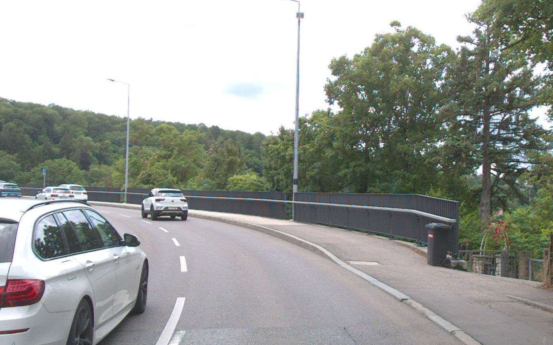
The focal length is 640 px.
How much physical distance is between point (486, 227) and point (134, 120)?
49375 mm

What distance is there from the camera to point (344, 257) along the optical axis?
14748 millimetres

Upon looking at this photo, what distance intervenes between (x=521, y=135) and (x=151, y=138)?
166 ft

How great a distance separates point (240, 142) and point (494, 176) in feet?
82.8

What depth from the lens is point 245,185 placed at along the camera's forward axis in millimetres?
45603

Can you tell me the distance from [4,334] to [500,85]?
77.6 feet

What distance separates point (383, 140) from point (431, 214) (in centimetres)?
1405

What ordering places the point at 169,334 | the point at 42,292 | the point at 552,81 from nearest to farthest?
the point at 42,292 < the point at 169,334 < the point at 552,81

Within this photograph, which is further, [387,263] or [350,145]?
[350,145]

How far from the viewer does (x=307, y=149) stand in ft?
127

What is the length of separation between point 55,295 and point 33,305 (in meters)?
0.41

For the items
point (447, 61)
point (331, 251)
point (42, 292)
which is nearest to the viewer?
point (42, 292)

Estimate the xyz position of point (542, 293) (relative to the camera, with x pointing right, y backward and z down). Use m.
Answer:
(4.18, -9.70, 1.81)

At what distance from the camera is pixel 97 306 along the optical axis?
5838 millimetres

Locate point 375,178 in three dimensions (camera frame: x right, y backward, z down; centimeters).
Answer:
(478, -3043, 28)

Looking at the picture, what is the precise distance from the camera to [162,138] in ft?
227

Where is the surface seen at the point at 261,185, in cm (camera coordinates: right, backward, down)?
(-91, -4012, 76)

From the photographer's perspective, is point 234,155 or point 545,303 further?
point 234,155

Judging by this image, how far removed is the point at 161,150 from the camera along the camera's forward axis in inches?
2674

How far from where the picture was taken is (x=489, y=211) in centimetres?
2560

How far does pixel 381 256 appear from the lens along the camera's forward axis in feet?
49.3

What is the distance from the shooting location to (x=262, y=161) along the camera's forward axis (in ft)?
131
